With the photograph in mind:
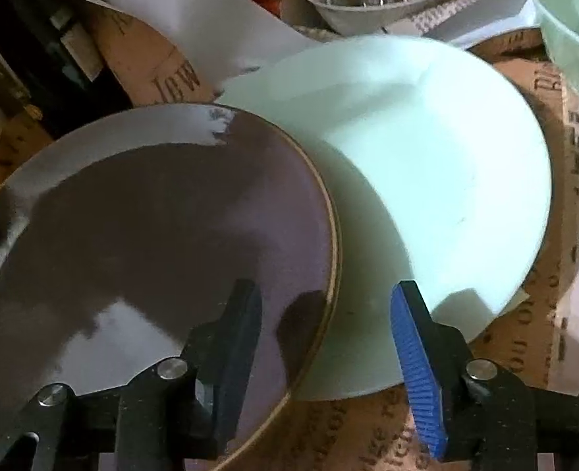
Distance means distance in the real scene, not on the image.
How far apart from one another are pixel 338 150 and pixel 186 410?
15.1 centimetres

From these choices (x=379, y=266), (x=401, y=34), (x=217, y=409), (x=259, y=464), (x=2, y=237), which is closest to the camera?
(x=217, y=409)

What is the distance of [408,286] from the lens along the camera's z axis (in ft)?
0.364

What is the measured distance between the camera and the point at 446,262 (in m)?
0.147

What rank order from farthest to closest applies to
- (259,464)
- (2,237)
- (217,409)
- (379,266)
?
(2,237), (379,266), (259,464), (217,409)

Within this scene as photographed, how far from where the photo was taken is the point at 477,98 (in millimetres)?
172

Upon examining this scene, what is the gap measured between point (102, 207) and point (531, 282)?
0.647ft

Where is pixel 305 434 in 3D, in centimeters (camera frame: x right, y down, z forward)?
(0.4, 7.1, 13.3)

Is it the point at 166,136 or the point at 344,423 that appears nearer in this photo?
the point at 344,423

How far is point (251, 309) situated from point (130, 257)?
91 millimetres

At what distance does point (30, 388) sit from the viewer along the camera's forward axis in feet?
0.453

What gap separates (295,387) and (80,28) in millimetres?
264

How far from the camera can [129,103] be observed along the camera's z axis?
0.275 meters

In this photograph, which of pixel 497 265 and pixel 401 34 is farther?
pixel 401 34

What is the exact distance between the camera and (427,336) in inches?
3.48

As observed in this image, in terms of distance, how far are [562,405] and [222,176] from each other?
0.156m

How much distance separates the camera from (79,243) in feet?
0.599

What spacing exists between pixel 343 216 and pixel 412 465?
10.4 cm

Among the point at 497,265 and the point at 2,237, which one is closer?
the point at 497,265

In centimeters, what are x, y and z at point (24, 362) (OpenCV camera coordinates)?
(-11.9, 5.9, 14.8)

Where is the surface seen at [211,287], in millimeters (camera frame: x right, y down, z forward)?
(-30, 20, 155)

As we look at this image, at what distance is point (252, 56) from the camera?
23.9 centimetres

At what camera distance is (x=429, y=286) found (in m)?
0.144
